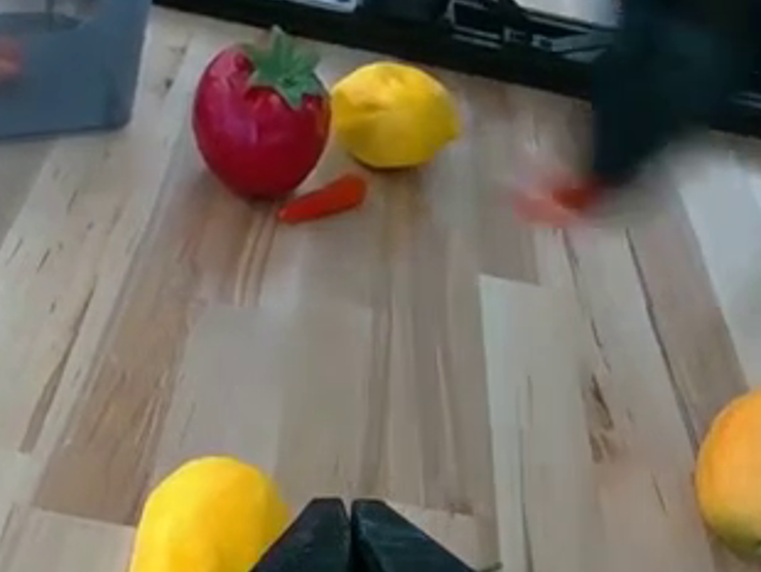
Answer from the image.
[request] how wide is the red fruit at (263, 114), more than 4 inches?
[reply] no
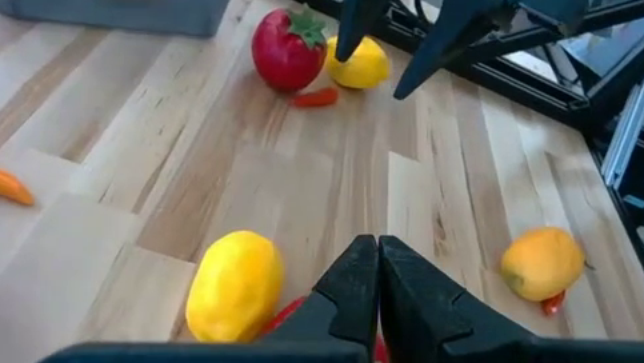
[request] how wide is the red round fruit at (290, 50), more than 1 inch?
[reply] yes
